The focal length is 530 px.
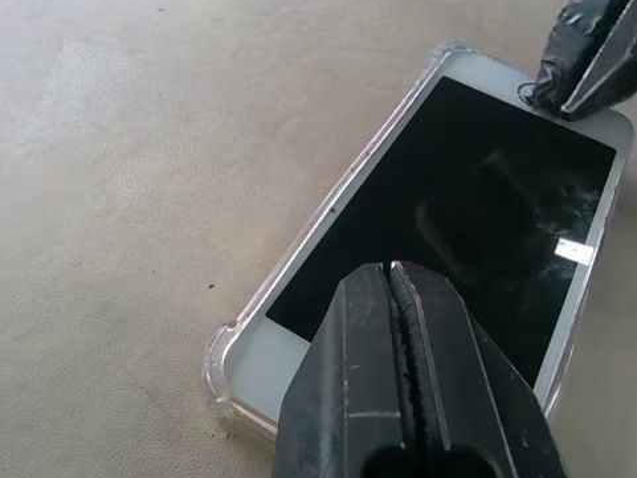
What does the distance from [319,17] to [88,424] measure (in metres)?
0.14

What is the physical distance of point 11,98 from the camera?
135 mm

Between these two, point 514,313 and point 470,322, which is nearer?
point 470,322

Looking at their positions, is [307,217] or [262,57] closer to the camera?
[307,217]

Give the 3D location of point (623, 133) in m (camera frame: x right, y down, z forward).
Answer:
(0.087, -0.030, 0.145)

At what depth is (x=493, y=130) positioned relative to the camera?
141 mm

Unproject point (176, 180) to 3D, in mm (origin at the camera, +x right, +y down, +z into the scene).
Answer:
(-34, -14, 126)

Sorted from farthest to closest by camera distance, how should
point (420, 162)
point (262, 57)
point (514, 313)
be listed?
point (262, 57), point (420, 162), point (514, 313)

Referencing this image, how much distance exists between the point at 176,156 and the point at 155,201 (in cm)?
1.5

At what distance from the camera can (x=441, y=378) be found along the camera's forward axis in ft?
0.20

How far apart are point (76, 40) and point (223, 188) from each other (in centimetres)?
6.9

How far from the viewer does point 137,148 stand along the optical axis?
0.428 feet

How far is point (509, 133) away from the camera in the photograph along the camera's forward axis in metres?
0.14

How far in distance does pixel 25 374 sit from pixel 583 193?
134 millimetres

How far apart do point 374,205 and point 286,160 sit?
2.6cm

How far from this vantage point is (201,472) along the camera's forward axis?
0.09 metres

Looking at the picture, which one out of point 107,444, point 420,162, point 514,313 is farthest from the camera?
point 420,162

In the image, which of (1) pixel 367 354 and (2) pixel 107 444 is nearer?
(1) pixel 367 354

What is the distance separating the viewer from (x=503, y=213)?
126 mm

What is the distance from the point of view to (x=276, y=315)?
0.352 feet

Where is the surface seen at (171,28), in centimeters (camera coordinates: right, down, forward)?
(-4.4, -6.4, 16.1)

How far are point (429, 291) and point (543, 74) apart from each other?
0.297 ft

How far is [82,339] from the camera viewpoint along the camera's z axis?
0.331ft
